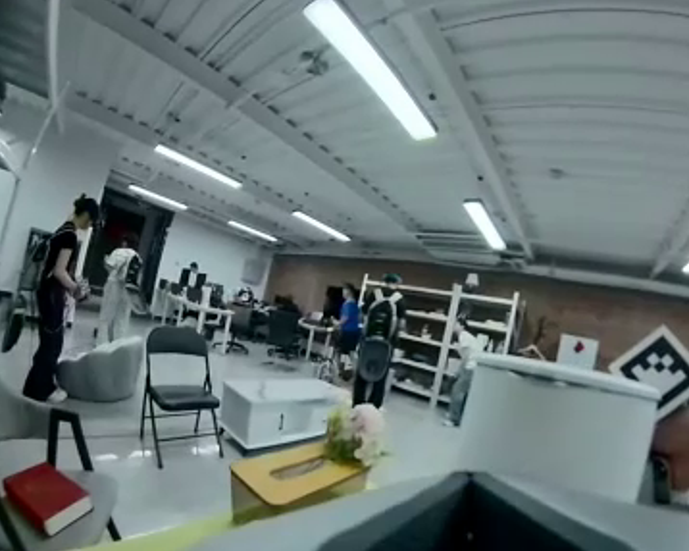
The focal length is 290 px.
- what is distance of the spot at pixel (x=408, y=278) to the camera
In m, please. Leave out the unit.
= 4.96
- Taking the spot at pixel (x=663, y=422) as the reference, how far behind it is the spot at pixel (x=218, y=303) in depth (m)? Leave out the unit.
= 4.92
- How far back from the lens is the spot at pixel (x=551, y=232) (m)? Leave out the unit.
= 3.21
- The spot at pixel (x=203, y=393) closer than 0.9 metres to the lens? Yes or no?
= no
- I'd like the distance from the camera to the spot at pixel (x=674, y=257). In m, please. Leave out the unit.
= 2.08
